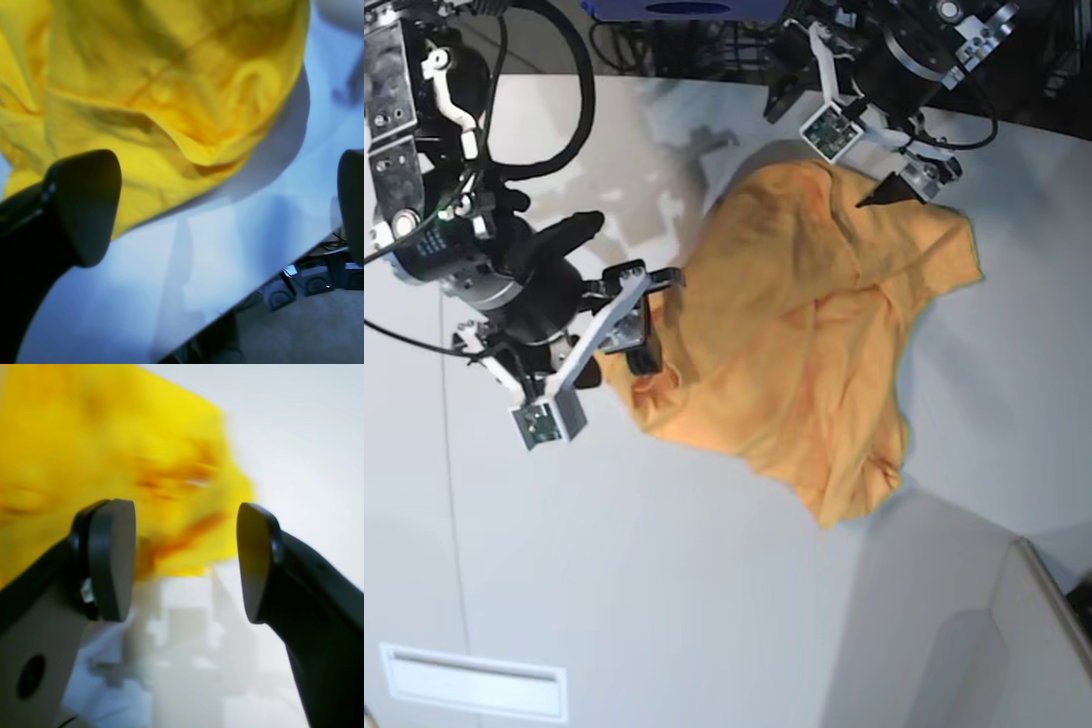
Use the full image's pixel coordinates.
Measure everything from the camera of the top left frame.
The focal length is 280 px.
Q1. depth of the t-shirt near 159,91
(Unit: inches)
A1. 7 in

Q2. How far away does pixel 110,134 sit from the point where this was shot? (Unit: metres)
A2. 0.19 m

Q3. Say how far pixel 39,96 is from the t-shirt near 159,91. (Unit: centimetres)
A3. 10 cm

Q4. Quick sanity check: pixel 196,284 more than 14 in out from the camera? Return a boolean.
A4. false

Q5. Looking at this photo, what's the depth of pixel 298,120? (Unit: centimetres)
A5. 15 cm

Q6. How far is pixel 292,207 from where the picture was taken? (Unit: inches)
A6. 6 in

